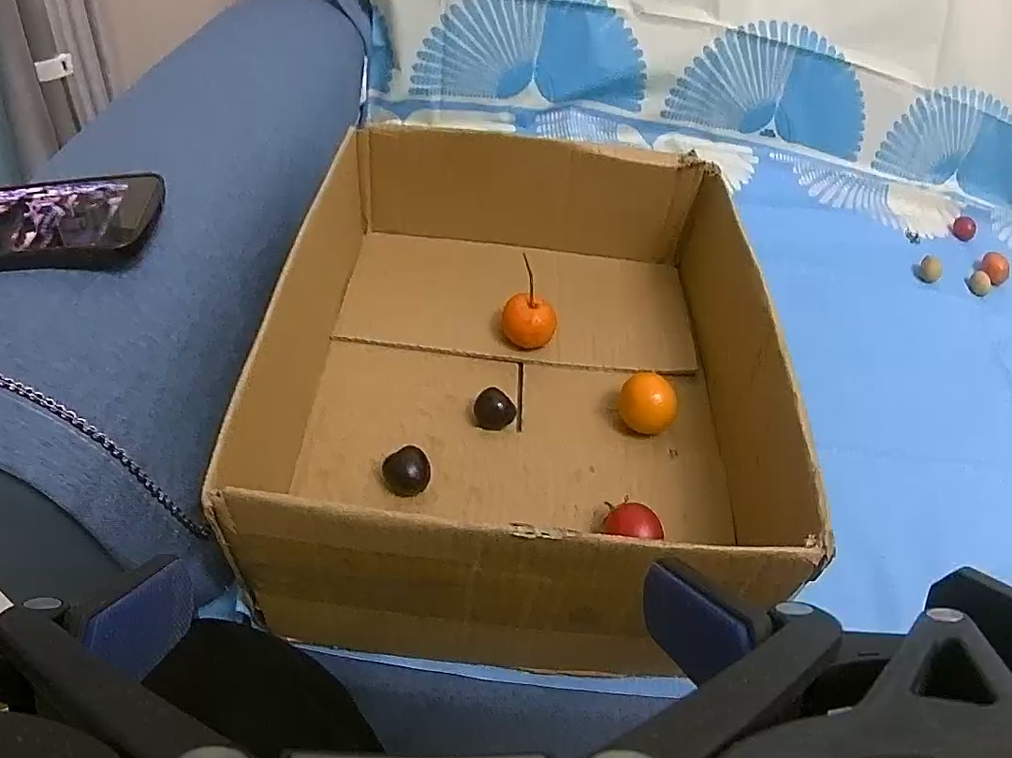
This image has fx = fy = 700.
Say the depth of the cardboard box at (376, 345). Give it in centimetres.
48.8 cm
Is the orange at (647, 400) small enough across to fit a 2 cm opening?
no
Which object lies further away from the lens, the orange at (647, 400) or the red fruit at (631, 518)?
the orange
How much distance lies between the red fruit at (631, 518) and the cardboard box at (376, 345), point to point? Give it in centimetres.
21.7 cm
